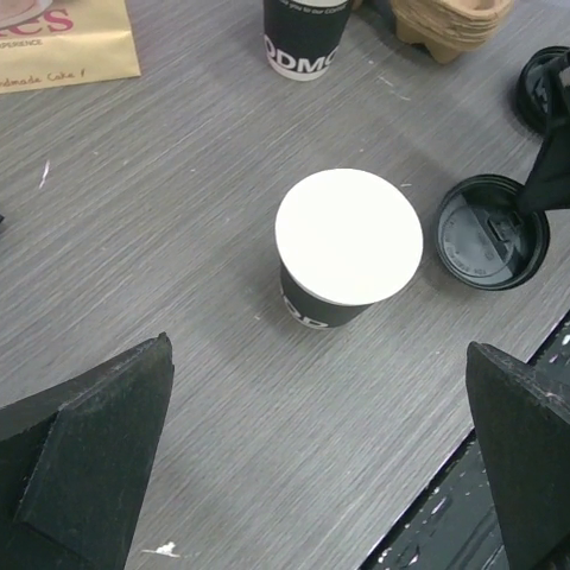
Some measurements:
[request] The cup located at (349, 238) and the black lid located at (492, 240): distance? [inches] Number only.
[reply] 6.1
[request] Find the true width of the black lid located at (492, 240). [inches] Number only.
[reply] 3.5
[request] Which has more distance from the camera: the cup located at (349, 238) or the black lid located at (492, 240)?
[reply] black lid
